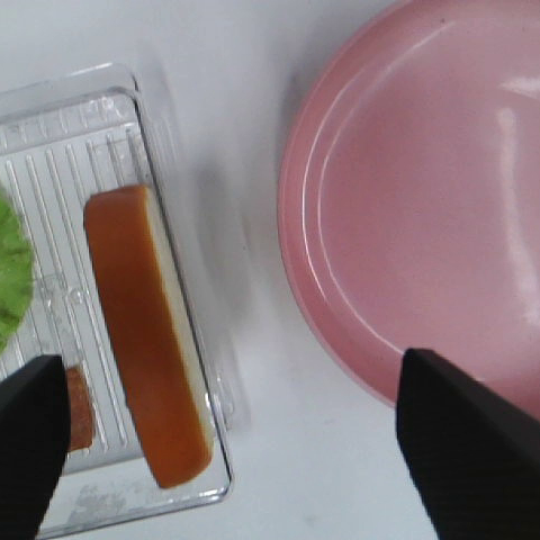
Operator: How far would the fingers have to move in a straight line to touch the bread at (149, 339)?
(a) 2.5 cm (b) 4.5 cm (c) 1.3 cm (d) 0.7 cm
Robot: (b) 4.5 cm
